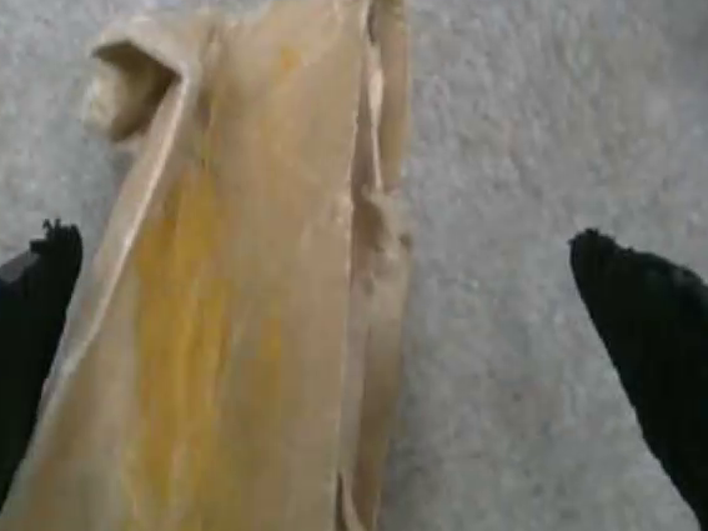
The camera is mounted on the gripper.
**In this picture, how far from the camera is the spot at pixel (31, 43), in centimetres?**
15.6 cm

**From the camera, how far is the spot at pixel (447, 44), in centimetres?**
19.1 cm

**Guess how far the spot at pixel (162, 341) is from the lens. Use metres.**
0.124 m

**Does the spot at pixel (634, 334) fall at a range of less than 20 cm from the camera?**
yes

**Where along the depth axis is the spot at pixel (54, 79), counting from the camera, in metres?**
0.156 m

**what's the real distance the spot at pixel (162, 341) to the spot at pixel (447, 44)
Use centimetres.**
11.5 cm

